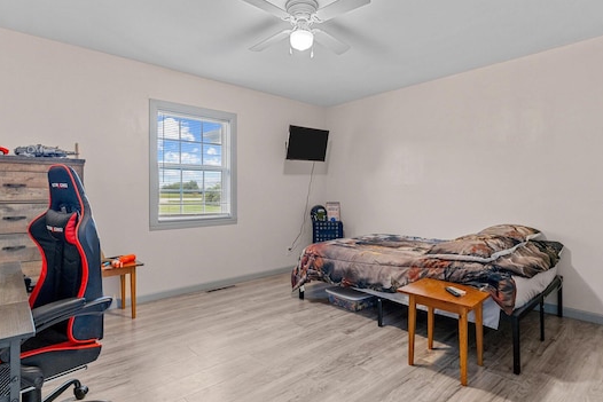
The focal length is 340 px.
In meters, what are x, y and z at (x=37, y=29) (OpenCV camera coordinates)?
(-2.30, -1.50, 2.82)

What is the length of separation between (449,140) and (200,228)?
324 cm

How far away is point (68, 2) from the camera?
2.41m

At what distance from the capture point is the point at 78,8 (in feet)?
8.16

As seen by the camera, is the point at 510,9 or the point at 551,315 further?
the point at 551,315

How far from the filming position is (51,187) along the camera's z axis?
1800 mm

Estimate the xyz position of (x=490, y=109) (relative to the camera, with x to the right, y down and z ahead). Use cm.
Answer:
(209, -103, 382)

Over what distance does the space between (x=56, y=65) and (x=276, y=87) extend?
2.46 meters

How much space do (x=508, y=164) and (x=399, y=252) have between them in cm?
155

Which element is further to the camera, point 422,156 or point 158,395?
point 422,156

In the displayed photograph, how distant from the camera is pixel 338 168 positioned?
5.46 metres

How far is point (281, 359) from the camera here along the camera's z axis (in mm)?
2531

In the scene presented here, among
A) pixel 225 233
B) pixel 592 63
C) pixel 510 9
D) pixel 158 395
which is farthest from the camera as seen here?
pixel 225 233

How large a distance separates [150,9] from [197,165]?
2025 millimetres

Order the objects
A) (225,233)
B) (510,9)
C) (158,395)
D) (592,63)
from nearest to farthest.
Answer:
(158,395), (510,9), (592,63), (225,233)

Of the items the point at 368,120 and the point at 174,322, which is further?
the point at 368,120

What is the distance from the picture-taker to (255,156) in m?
4.71

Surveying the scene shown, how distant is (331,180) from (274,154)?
1.15 meters

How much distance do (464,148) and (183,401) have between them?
3760mm

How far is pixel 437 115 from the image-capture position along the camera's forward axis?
14.0 ft

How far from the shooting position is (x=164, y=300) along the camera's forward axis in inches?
149

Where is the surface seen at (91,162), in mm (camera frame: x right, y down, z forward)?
(-2105, -392, 3310)

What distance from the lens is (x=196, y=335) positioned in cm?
292
